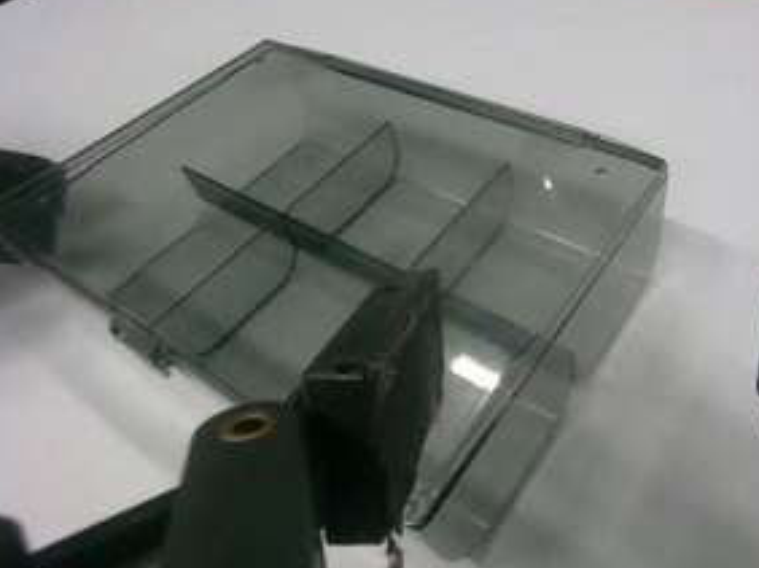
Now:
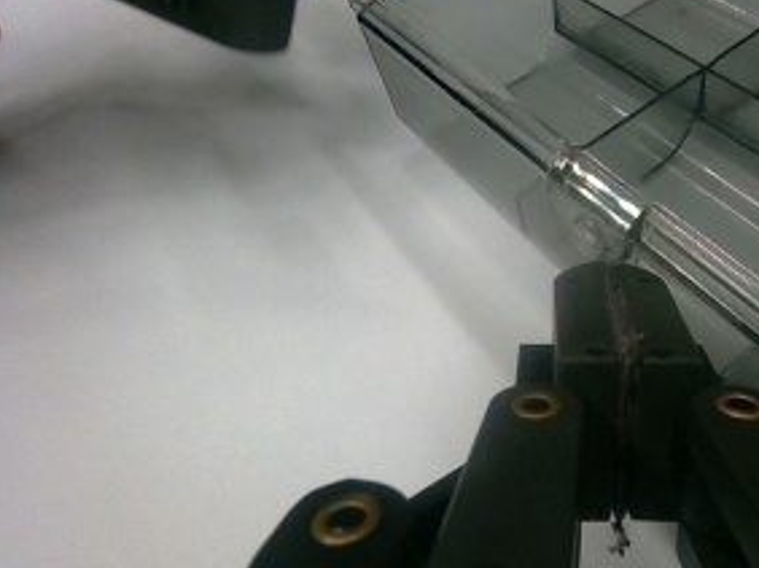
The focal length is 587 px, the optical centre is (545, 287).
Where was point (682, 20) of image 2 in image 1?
[309, 165]
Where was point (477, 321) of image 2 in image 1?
[143, 436]
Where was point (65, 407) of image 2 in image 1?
out of view
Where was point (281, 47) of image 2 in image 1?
moved
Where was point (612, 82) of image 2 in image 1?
[250, 226]
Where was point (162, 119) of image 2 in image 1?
out of view
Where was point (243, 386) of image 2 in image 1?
out of view
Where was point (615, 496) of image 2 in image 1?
on the gripper
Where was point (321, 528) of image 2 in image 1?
on the gripper
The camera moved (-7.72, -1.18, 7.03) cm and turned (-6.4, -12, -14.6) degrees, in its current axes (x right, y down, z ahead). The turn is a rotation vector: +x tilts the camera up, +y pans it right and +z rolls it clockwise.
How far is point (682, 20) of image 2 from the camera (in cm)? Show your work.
Match in image 1: (309, 165)
Lens distortion: small
With the camera's turn undone = (309, 165) rotated by (6.4, 12, 14.6) degrees = (481, 64)
Shift in x = 481 - 682 = -201 px
Pixels from centre = 481 - 545 = -64 px
Depth = (focal length * move right - pixels from centre * move ahead) / shift = (587 * (-7.72) - (-64) * 7.03) / (-201) = (-4531.64 - (-449.92)) / (-201) = -4081.72 / (-201) = 20.3 cm
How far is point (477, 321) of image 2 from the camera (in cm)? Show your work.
Match in image 1: (143, 436)
Lens distortion: small
With the camera's turn undone = (143, 436) rotated by (6.4, 12, 14.6) degrees = (293, 278)
Shift in x = 293 - 477 = -184 px
Pixels from centre = 293 - 545 = -252 px
Depth = (focal length * move right - pixels from centre * move ahead) / shift = (587 * (-7.72) - (-252) * 7.03) / (-184) = (-4531.64 - (-1771.56)) / (-184) = -2760.08 / (-184) = 15.0 cm
